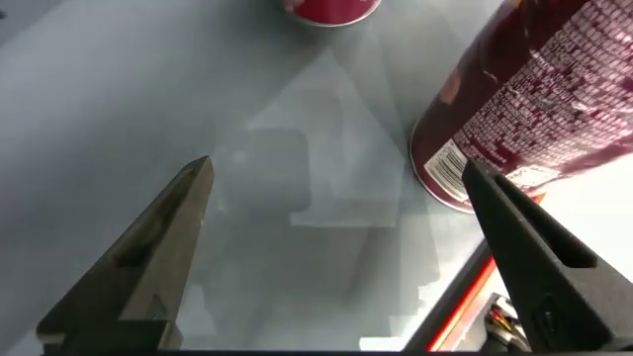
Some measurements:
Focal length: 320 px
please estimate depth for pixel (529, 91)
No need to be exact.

Estimated at 4 in.

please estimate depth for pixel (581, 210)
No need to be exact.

Estimated at 7 in.

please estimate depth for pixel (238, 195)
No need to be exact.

Estimated at 7 in.

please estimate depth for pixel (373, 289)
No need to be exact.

Estimated at 6 in.

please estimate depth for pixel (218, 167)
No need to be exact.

Estimated at 7 in.

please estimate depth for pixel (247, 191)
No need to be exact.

Estimated at 7 in.

